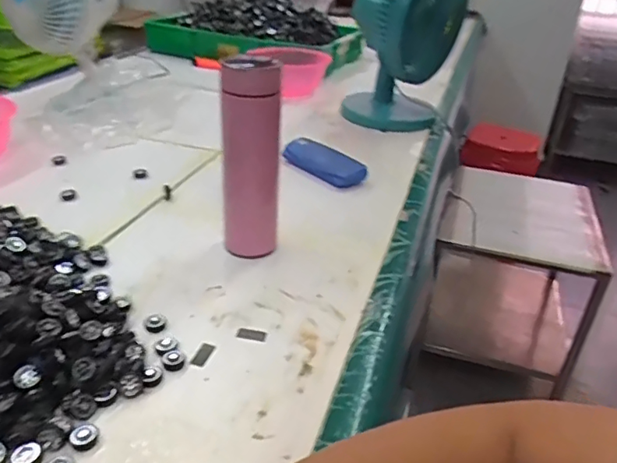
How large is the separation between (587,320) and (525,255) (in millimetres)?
780

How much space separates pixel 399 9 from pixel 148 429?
793 millimetres

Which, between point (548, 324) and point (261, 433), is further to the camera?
point (548, 324)

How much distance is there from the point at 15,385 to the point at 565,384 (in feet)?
5.135

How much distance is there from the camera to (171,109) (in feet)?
3.187

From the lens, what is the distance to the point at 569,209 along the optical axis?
141.8 cm

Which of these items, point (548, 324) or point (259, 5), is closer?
point (259, 5)

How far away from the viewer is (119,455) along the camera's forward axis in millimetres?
389

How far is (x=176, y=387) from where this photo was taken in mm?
446

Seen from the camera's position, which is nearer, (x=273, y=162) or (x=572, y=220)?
(x=273, y=162)

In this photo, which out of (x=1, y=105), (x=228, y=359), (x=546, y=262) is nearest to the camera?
(x=228, y=359)

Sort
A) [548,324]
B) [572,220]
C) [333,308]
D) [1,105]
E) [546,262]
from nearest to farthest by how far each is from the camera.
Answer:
[333,308]
[1,105]
[546,262]
[572,220]
[548,324]

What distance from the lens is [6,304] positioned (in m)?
0.445

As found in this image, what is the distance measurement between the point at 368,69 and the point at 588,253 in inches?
29.19

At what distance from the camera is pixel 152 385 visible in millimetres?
445

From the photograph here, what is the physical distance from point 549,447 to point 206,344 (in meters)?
0.311

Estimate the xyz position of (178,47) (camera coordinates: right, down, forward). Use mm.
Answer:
(-343, -482, 1397)

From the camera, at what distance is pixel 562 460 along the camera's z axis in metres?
0.264

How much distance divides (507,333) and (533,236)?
0.317m

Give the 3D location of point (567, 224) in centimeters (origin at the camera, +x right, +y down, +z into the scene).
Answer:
(66.5, -1.9, 136.5)

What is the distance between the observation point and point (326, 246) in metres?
0.648

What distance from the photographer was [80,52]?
984mm

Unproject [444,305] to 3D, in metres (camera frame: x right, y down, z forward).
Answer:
(0.408, 0.224, 1.597)
